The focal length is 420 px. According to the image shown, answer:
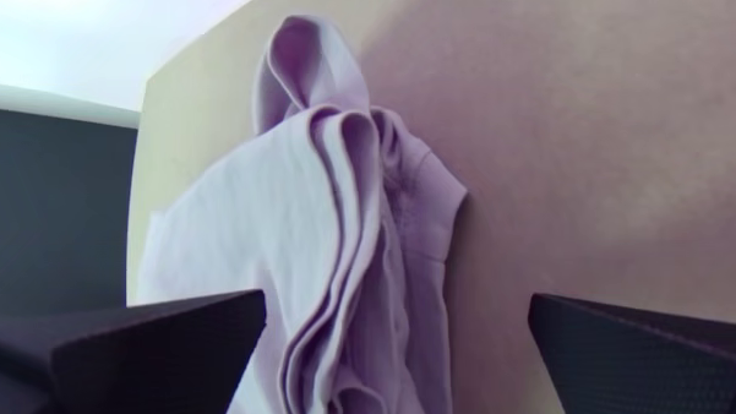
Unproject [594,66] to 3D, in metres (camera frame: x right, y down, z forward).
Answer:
(0.070, -0.044, 0.112)

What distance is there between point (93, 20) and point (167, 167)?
0.211 meters

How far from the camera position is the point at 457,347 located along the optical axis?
0.475ft

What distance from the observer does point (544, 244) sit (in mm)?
124

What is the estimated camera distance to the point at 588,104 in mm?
114

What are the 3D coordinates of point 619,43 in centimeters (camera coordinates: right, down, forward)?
(7.6, -5.0, 10.5)

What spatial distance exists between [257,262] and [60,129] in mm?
1628

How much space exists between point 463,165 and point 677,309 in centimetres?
8.9

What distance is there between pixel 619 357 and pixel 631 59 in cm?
8.9

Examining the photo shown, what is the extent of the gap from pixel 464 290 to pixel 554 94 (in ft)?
0.243

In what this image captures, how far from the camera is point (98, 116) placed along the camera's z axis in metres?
1.232

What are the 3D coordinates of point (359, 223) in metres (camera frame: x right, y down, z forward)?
(-0.002, 0.004, 0.112)

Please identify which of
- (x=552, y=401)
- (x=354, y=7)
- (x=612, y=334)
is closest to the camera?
(x=612, y=334)

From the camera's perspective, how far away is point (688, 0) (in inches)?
3.40

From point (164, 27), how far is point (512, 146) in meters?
0.448

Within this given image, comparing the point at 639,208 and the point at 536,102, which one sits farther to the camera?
the point at 536,102

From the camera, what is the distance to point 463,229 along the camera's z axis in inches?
5.77

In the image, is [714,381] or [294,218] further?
[294,218]

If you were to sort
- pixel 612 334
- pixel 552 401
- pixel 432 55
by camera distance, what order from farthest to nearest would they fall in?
pixel 432 55
pixel 552 401
pixel 612 334

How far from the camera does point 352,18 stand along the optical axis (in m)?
0.205

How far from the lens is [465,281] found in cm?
14.4

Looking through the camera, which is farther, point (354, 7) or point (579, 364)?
point (354, 7)

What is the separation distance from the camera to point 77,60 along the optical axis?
54.1cm
